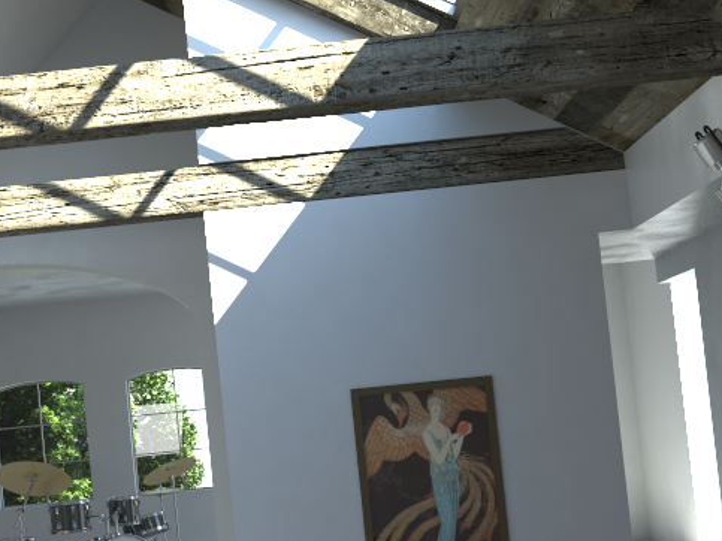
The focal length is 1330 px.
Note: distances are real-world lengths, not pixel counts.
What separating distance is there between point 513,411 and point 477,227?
976 millimetres

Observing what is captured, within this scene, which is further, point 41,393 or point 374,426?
point 41,393

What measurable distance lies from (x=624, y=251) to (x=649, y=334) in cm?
488

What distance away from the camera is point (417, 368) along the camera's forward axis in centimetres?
692

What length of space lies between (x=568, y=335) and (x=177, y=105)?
2.81 m

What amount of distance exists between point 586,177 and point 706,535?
5691 mm

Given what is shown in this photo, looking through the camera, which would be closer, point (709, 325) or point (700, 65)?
point (700, 65)

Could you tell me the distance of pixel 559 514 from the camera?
6.87 m

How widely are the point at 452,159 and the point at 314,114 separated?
201cm

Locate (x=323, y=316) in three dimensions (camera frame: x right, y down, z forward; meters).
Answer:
(-0.20, 0.24, 6.93)

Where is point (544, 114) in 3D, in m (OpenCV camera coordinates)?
(0.95, -0.81, 7.10)

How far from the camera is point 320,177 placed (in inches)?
277

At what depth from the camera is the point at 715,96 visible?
18.6 feet

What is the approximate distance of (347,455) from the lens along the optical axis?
6.84 meters

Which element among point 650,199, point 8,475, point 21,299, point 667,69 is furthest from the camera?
point 21,299

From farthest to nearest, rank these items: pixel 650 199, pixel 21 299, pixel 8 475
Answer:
1. pixel 21 299
2. pixel 8 475
3. pixel 650 199

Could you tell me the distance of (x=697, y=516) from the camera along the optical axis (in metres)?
11.7

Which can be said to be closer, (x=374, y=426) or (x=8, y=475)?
(x=374, y=426)

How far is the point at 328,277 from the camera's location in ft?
22.8

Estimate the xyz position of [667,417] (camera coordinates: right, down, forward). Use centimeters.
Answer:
(281, 136, 1237)

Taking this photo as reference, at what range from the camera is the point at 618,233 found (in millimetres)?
7195

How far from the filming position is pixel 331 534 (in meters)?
6.79

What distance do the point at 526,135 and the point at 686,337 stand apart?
5336 millimetres
